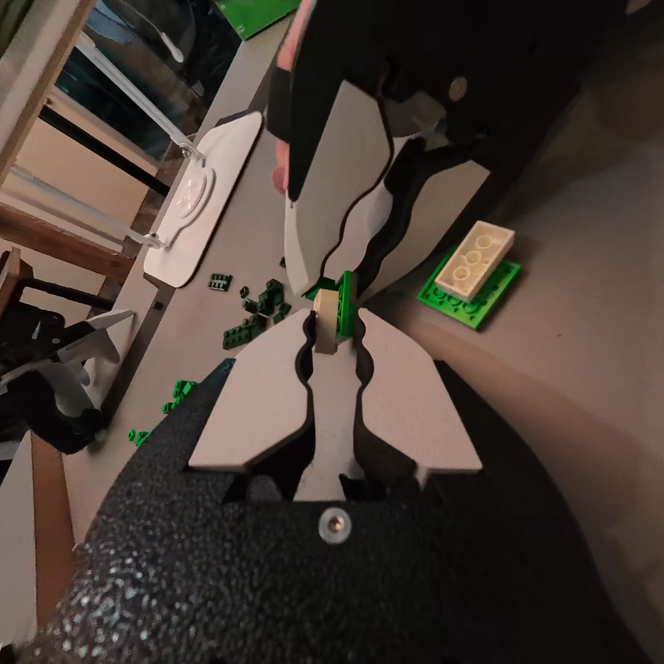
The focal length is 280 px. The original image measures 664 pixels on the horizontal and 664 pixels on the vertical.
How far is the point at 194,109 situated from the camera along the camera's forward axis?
2783mm

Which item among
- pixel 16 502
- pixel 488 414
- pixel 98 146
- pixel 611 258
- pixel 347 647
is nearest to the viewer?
pixel 347 647

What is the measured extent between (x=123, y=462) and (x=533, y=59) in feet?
1.302

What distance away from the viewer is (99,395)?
1.206 feet

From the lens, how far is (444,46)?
81mm

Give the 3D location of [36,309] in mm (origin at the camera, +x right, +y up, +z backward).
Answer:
(-1328, 102, -1253)

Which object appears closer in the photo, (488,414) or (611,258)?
(488,414)

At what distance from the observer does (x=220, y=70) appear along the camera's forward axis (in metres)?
2.368

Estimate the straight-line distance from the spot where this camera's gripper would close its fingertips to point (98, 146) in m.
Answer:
1.477

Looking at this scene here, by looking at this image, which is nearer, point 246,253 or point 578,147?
point 578,147

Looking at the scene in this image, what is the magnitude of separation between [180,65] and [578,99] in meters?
3.280

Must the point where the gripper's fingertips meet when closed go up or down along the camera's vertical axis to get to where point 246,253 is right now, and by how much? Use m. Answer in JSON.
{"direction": "up", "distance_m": 0.065}

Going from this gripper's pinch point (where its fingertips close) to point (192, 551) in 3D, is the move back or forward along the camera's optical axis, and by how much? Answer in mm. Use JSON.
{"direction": "back", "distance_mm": 98}

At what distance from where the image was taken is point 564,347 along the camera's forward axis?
0.107m

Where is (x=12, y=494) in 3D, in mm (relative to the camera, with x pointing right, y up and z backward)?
(-426, -216, -371)

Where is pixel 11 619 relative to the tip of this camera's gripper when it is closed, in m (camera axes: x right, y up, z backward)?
(-0.295, -0.273, -0.112)

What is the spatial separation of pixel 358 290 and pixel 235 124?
347 mm

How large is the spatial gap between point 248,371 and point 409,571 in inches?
2.55

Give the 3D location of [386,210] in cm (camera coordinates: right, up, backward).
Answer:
(3.4, 7.6, -17.4)

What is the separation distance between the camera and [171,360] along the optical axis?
0.284 metres

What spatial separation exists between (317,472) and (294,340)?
3.50 inches

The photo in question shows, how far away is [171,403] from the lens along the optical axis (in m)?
0.247

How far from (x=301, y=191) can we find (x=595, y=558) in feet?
0.514

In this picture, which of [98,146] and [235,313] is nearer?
[235,313]

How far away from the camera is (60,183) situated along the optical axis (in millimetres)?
2629

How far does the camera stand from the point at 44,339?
0.978 ft

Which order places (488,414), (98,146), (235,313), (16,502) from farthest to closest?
(98,146) > (16,502) > (235,313) > (488,414)
